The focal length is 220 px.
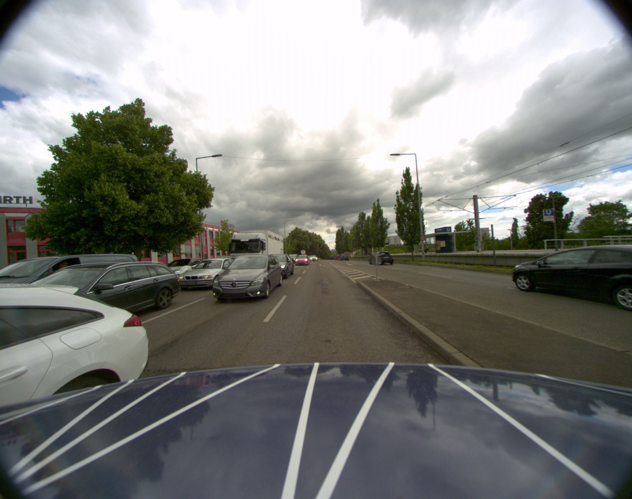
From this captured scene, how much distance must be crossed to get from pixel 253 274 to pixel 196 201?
1216 centimetres

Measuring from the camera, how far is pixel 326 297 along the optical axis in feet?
26.6

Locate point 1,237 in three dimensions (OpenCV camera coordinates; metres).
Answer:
(-32.75, -1.52, 23.01)

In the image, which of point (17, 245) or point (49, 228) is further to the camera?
point (17, 245)

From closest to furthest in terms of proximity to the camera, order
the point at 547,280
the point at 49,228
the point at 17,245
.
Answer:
the point at 547,280 → the point at 49,228 → the point at 17,245

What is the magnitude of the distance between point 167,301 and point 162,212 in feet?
29.4

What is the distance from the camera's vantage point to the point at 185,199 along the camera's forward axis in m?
13.8

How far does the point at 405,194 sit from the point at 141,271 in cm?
2459

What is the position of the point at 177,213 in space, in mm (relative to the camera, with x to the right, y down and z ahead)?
(-8967, -2463, 14226)

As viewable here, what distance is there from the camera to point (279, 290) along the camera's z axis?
9.97m

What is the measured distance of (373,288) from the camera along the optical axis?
28.8ft

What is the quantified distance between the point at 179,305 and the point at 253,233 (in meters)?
11.8

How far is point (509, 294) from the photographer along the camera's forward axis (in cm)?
747

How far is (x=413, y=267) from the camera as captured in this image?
1931 cm

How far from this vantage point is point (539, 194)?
132ft

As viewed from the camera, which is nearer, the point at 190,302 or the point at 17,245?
the point at 190,302

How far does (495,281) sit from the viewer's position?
10302 mm

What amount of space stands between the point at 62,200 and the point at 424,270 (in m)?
23.6

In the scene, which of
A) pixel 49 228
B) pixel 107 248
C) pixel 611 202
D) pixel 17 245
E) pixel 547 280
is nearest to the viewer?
pixel 547 280

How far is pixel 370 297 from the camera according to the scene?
24.2ft

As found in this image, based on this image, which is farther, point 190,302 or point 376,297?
point 190,302

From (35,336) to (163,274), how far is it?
597 centimetres

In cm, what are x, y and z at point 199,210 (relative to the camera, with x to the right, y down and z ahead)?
(-909, -318, 1715)
